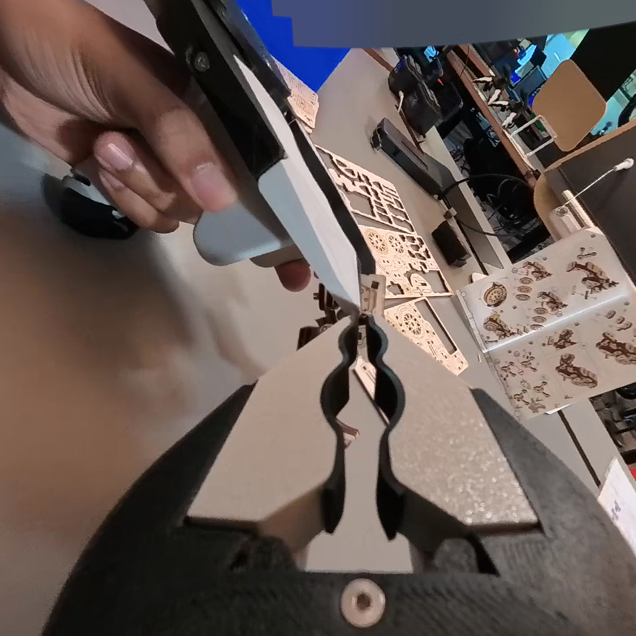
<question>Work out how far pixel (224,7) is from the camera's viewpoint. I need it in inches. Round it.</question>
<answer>6 in</answer>
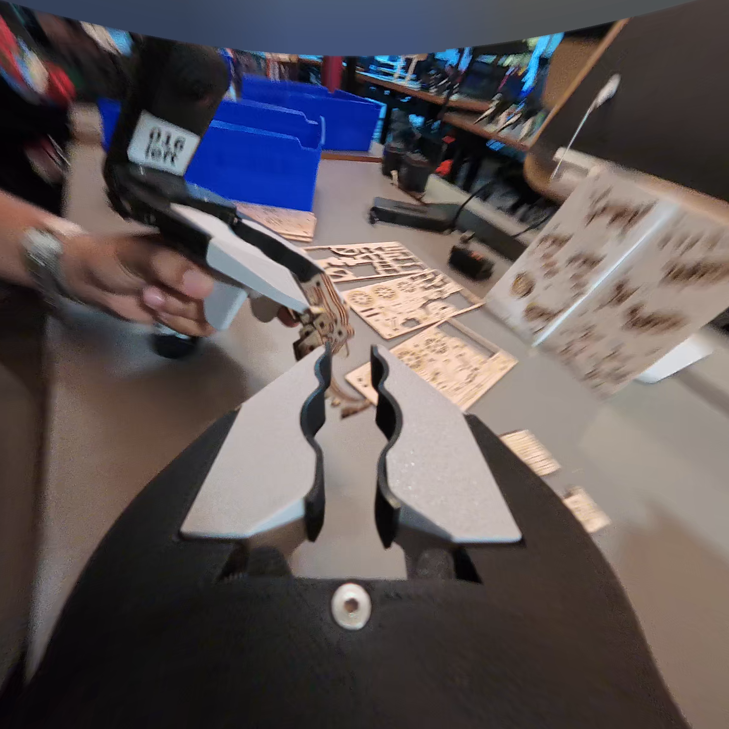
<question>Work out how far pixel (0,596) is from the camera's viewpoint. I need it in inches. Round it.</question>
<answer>6 in</answer>
